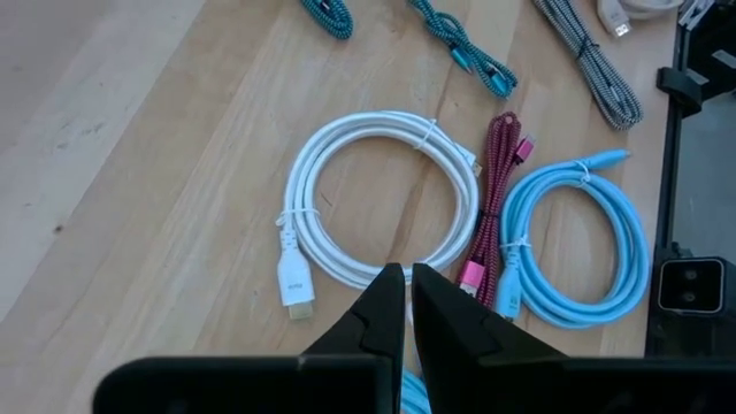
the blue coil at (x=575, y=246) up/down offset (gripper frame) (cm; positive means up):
-7.7
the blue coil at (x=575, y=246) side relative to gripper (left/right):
right
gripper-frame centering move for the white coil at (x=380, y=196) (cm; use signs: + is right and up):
[-0.4, -2.6]
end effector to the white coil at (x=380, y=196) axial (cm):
15.8
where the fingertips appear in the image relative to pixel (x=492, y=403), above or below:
above
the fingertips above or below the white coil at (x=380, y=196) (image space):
below
